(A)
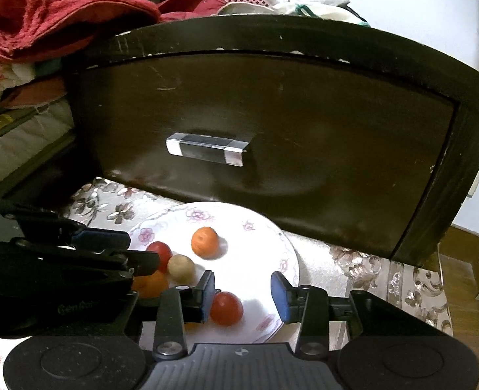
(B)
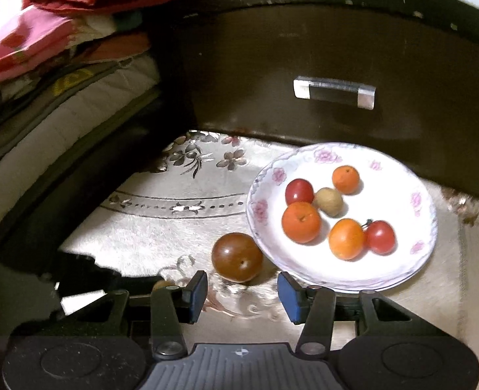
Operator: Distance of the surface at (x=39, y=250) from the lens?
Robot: 23.2 cm.
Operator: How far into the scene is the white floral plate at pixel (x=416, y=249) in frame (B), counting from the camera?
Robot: 16.0 cm.
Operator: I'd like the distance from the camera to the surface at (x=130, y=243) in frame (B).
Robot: 24.5 cm.
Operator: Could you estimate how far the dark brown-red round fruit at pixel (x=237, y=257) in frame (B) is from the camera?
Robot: 17.7 cm.
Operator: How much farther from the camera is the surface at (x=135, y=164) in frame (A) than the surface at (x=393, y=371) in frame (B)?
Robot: 28.5 cm.
